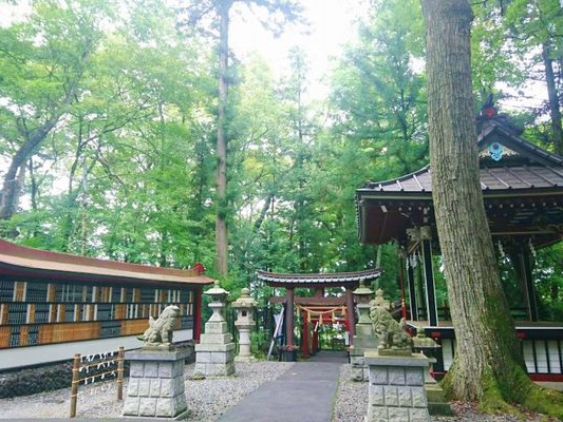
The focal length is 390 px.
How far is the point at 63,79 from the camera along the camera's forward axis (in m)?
14.1

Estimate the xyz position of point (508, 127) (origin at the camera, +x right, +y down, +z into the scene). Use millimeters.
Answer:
(5759, -2130, 9837)

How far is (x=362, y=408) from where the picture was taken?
6.14 metres

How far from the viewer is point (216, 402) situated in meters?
6.91

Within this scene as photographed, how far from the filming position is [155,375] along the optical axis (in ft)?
19.1

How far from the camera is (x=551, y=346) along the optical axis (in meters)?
8.27

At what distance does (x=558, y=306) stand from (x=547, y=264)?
1884mm

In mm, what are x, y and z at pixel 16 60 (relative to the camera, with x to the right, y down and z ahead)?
(-8335, -4736, 12525)

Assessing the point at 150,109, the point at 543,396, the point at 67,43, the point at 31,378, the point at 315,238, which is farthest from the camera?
the point at 315,238

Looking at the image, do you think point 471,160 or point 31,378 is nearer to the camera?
point 471,160

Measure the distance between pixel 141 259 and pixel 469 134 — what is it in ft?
42.8

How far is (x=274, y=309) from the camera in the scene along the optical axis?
18.2 m

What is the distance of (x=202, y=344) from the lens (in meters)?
10.2

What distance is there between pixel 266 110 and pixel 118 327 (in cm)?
1485

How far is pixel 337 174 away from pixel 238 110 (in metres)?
5.62

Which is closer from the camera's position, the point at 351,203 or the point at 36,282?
the point at 36,282

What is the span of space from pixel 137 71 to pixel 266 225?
9252 mm

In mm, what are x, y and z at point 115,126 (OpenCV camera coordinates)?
(-6705, -3443, 16031)

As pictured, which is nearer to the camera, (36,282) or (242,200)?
(36,282)

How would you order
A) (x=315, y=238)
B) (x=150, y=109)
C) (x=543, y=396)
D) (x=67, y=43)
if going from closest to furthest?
(x=543, y=396)
(x=67, y=43)
(x=150, y=109)
(x=315, y=238)

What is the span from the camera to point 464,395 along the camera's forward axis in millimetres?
5549

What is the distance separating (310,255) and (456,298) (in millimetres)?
16326

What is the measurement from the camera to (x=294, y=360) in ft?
44.4
